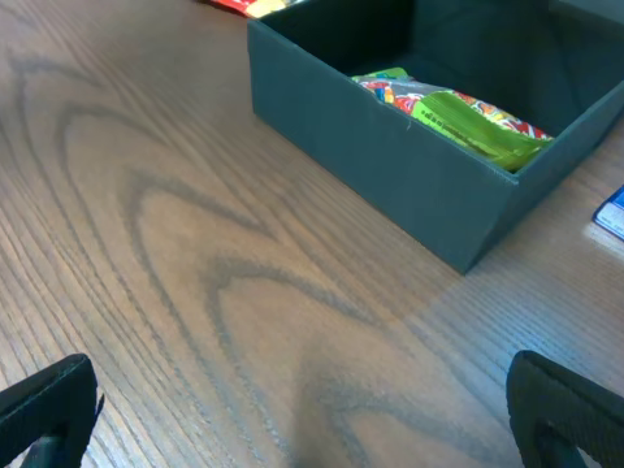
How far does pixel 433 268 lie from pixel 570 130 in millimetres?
101

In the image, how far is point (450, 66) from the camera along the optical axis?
14.64 inches

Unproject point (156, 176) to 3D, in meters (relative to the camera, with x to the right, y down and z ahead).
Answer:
(-0.110, -0.041, 0.293)

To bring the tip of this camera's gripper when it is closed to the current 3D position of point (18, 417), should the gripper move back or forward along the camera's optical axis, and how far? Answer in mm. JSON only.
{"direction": "back", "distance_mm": 25}

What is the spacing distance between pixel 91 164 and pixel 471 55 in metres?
0.312

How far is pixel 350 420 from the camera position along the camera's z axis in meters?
0.201

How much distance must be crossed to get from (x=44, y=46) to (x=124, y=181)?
22.0 cm

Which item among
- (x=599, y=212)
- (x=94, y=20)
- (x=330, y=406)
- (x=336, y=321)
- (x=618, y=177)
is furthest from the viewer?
(x=94, y=20)

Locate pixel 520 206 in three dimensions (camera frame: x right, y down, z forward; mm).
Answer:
(117, -16, 241)

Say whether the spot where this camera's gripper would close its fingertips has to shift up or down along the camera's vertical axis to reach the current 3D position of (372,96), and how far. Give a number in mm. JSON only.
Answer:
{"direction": "up", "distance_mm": 107}

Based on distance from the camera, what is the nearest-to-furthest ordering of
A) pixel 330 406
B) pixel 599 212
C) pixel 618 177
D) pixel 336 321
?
pixel 330 406, pixel 336 321, pixel 599 212, pixel 618 177

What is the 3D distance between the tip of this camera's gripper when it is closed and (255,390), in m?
0.122

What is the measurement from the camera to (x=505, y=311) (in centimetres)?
24.1

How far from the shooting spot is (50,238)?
0.256 m

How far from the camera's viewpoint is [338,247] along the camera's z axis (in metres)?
0.263

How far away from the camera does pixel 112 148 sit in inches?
12.15

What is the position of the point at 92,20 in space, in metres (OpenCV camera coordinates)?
(-0.229, -0.224, 0.427)

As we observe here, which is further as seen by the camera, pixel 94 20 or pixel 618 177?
pixel 94 20

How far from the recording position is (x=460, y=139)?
0.239 m

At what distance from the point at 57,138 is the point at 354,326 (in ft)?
0.864

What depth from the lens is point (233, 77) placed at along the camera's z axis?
0.372 m

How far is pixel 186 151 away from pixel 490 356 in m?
0.241

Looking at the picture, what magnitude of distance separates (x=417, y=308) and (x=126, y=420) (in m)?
0.160

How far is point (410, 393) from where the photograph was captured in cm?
21.0

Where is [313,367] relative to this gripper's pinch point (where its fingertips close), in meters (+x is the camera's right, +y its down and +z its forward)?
(0.005, 0.034, 0.121)

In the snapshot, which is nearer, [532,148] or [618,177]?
[532,148]

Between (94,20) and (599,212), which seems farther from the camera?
(94,20)
